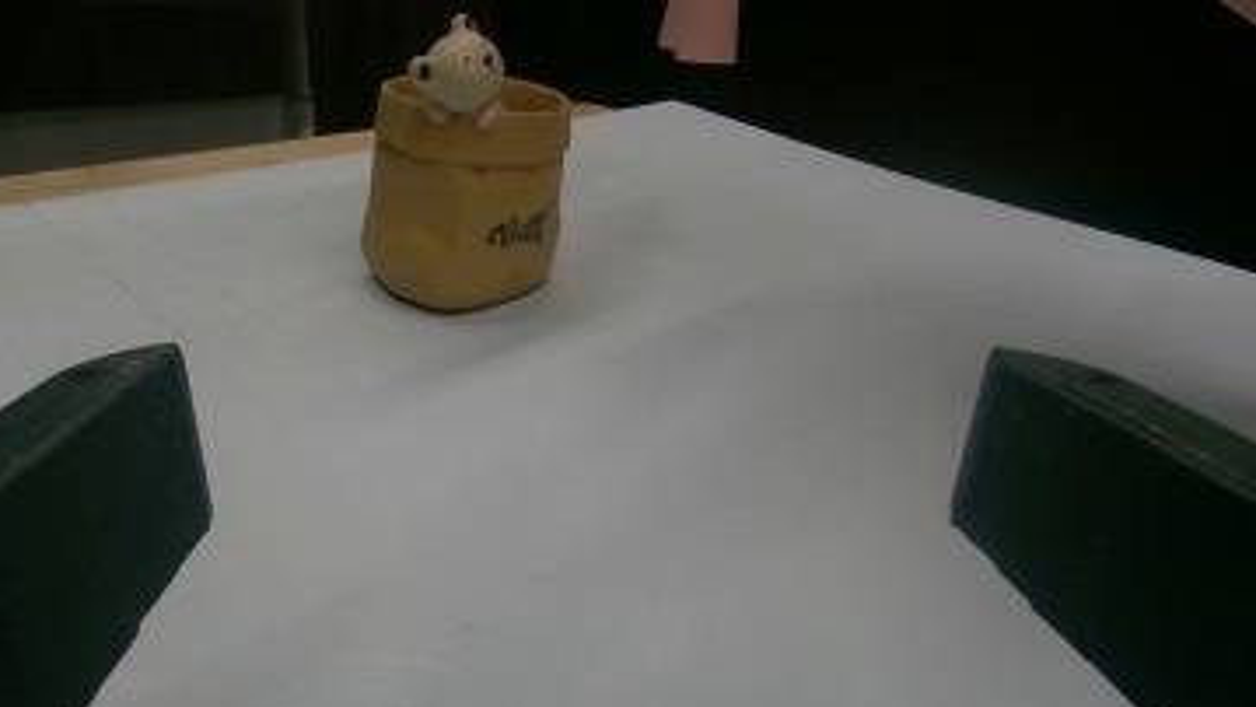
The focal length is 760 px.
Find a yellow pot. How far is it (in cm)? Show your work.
Pixel: (463, 225)
Edges: (452, 308), (473, 116)
Apparent size = √((473 - 452)² + (308 - 116)²) = 193 px
Physical size ≈ 7.2 cm
Depth = focal length · physical size / apparent size = 760 · 7.2 / 193 = 28.4 cm
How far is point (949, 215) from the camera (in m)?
0.51
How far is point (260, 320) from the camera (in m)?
0.29
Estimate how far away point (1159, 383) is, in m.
0.34
